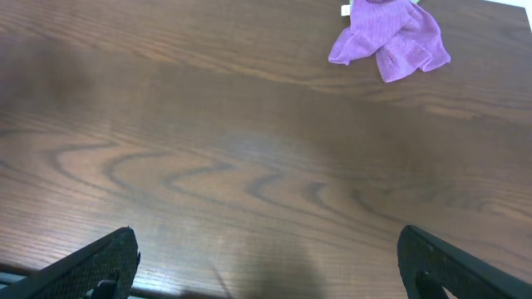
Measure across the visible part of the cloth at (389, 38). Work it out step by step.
True size ≈ 21.4 cm
Endpoints: (351, 25), (450, 59)
Size in pixels = √((450 - 351)² + (59 - 25)²) = 105 px
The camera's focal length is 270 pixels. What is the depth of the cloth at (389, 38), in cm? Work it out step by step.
Depth = focal length × true size / size in pixels = 270 × 21.4 / 105 = 55.0 cm
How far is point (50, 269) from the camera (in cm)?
6.3
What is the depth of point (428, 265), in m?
0.078
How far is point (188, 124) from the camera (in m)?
0.470
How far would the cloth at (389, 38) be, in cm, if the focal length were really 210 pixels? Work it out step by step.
Depth = focal length × true size / size in pixels = 210 × 21.4 / 105 = 42.8 cm
